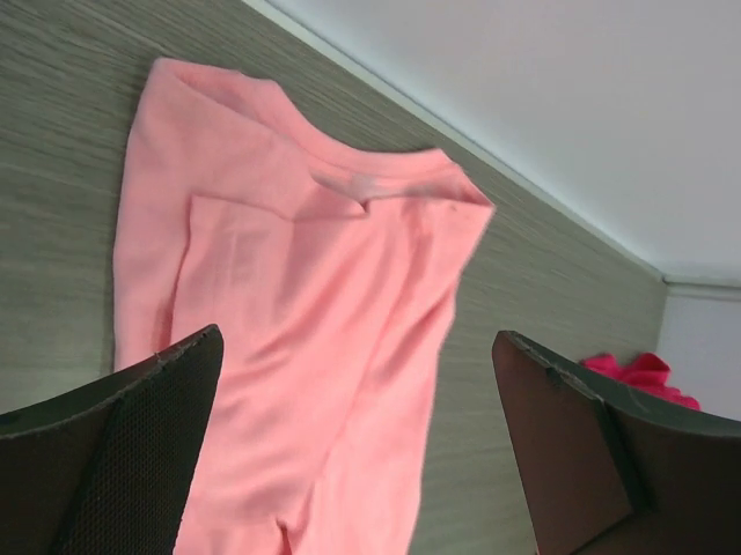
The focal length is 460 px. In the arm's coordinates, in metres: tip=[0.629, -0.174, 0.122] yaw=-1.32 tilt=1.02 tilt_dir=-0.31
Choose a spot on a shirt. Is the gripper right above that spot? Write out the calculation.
Shirt: pixel (313, 289)
Where the gripper would land: (224, 305)
Error right in the picture ≈ 0.052 m
Error up in the picture ≈ 0.005 m
Picture right, in the arm's axes = (cos(yaw), sin(yaw)) = (cos(-1.32), sin(-1.32)) = (0.248, -0.969)
Picture up, in the arm's axes = (-sin(yaw), cos(yaw)) = (0.969, 0.248)
Move = error right × picture right + error up × picture up = 0.052 × (0.248, -0.969) + 0.005 × (0.969, 0.248) = (0.018, -0.049) m
Goal = tip + move = (0.629, -0.174) + (0.018, -0.049) = (0.647, -0.223) m
Length of the move = √(0.018² + (-0.049)²) = 0.052 m
Lined up (within 0.02 m)? 0.052 ≥ 0.02, so no
